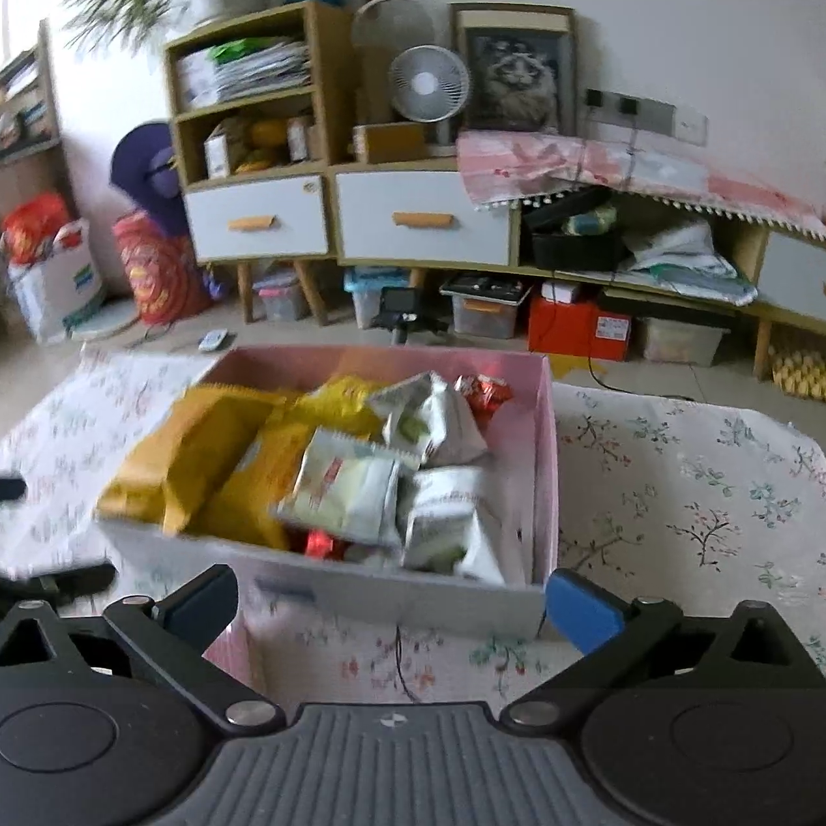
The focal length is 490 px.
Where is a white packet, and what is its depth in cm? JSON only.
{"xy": [431, 422], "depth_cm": 27.1}
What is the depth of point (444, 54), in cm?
73.8
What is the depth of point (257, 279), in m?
1.17
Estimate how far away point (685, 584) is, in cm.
23.3
